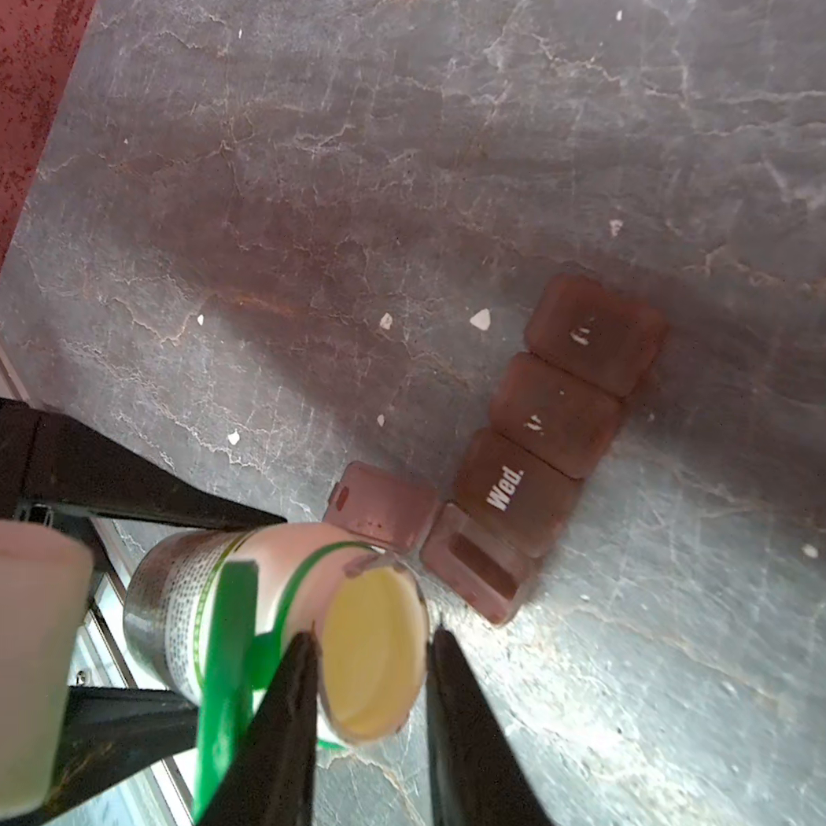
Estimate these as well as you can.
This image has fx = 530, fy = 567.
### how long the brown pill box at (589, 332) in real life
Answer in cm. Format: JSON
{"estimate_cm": 4.0}

